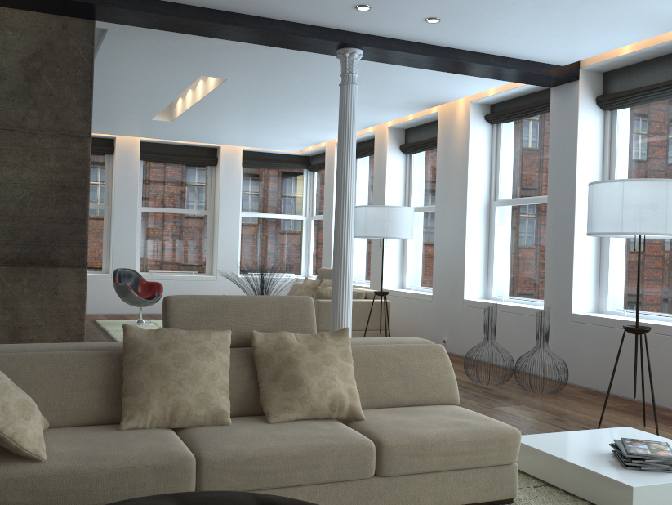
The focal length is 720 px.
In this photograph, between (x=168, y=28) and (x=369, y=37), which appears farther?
(x=369, y=37)

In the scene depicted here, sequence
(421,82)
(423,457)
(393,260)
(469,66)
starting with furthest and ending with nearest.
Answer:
(393,260)
(421,82)
(469,66)
(423,457)

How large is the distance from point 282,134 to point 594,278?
5816mm

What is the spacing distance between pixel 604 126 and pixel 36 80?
16.9 feet

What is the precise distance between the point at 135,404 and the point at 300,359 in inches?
31.5

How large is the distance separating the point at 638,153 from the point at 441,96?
7.80 ft

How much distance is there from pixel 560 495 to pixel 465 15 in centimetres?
354

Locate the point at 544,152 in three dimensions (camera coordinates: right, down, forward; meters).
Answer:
(2.26, -1.09, 7.92)

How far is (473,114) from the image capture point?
860cm

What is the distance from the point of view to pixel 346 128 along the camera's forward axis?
610 centimetres

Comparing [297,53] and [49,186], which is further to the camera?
[297,53]

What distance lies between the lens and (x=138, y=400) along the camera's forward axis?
10.2ft

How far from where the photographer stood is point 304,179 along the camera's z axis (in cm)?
1393

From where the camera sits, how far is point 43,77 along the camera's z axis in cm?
539

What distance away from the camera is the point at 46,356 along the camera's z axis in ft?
10.5

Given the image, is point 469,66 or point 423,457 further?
point 469,66

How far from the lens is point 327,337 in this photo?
12.0 feet

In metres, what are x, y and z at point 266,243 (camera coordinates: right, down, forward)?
(-1.31, -0.18, 13.60)

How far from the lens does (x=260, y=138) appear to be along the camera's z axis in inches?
465

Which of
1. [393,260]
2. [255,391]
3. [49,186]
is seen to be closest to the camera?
[255,391]

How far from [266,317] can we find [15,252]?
264cm

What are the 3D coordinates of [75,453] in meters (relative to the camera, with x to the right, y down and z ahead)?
(-0.99, 0.76, 2.72)

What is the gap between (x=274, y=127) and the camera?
35.3 ft
